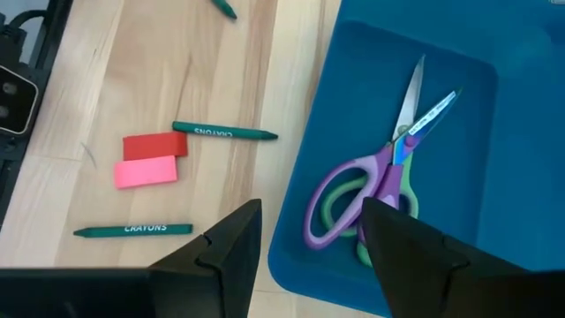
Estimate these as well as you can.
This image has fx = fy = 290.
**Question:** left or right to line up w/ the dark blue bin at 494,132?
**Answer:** Confirmed: right.

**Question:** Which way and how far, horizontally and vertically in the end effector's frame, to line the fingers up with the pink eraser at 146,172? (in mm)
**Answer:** Move 121 millimeters left and 33 millimeters down.

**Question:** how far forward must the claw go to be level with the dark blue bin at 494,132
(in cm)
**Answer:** 15.9 centimeters along the approach axis.

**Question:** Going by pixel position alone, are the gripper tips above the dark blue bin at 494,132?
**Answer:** No.

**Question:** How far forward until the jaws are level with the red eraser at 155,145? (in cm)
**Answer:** 12.5 centimeters or so.

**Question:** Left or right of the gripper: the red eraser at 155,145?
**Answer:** Looks like left.

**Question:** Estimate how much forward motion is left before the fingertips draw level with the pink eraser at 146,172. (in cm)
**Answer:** Close to 11.3 centimeters.

